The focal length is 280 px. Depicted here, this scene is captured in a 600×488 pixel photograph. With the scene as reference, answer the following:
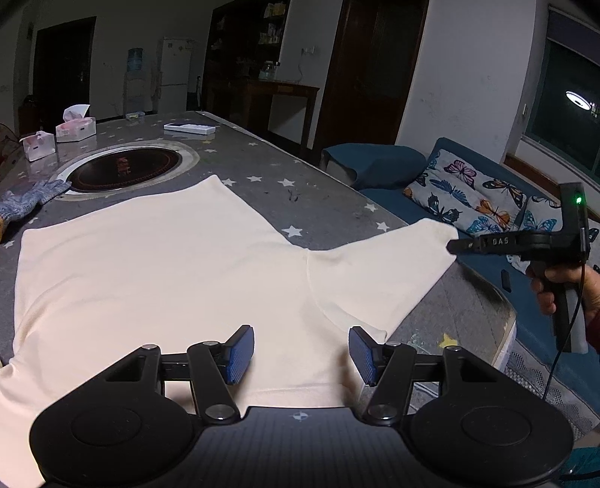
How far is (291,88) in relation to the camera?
2088 millimetres

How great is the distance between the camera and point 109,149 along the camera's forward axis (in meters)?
0.49

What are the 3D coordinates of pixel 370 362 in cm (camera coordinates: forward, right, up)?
(10.2, 2.7, -3.8)

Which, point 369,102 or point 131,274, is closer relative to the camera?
point 131,274

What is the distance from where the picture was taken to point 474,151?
1.40 meters

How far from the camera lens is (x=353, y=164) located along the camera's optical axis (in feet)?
3.96

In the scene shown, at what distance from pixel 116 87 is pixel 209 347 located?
16.524 feet

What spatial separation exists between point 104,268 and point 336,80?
2.51 metres

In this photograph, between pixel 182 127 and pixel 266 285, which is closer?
pixel 266 285

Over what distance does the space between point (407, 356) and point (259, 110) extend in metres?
3.46

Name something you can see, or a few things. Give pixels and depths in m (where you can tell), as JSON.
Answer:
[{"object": "blue-grey knitted glove", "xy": [30, 196]}, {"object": "white-star cloth", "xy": [270, 164], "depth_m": 0.492}, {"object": "flat white box", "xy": [189, 128], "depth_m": 0.619}, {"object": "cream-coloured cotton T-shirt", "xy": [150, 270], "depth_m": 0.219}]

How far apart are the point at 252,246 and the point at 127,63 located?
4.91m

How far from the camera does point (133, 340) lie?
163 mm

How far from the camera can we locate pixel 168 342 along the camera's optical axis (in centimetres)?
16.9

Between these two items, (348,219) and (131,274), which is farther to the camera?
(348,219)

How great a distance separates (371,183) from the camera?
1280 mm

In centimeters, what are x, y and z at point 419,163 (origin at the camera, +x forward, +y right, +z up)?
(144.0, 67.9, 57.9)

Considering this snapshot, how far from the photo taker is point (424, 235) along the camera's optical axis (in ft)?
1.12
